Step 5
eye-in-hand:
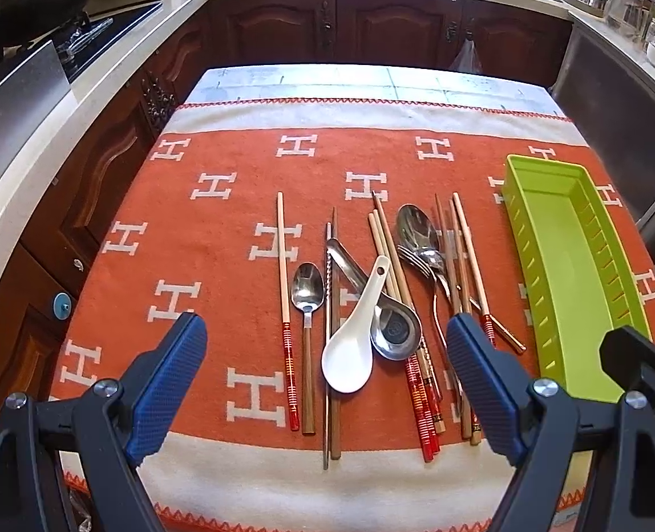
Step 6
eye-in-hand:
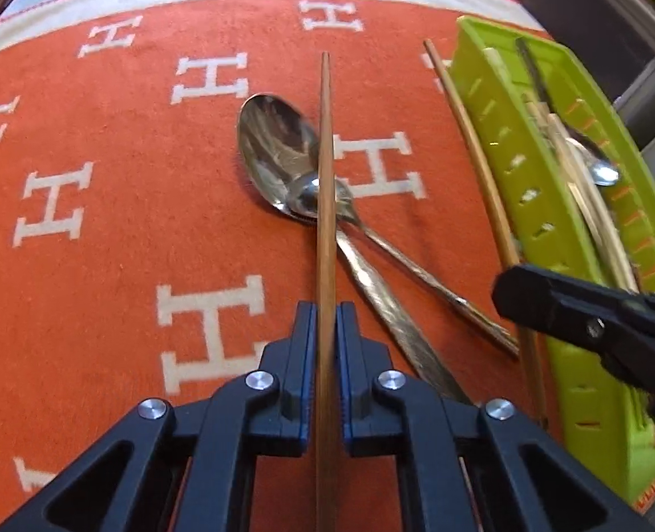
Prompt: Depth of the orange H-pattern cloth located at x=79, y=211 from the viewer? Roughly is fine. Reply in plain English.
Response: It's about 14 centimetres away.

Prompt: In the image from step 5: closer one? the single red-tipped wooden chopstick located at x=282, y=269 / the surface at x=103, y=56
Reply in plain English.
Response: The single red-tipped wooden chopstick located at x=282, y=269, I think.

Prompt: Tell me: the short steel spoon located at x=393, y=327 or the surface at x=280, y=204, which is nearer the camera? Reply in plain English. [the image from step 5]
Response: Pretty sure it's the short steel spoon located at x=393, y=327.

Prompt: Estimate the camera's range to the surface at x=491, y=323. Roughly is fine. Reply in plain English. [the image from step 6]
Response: I'd estimate 15 centimetres.

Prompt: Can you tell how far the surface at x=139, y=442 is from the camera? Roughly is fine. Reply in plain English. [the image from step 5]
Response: Estimated at 7 centimetres.

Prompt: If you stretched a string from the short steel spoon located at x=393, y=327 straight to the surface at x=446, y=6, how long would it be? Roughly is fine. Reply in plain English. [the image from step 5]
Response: roughly 91 centimetres

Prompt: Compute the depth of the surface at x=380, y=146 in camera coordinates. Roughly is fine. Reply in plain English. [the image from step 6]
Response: About 18 centimetres.

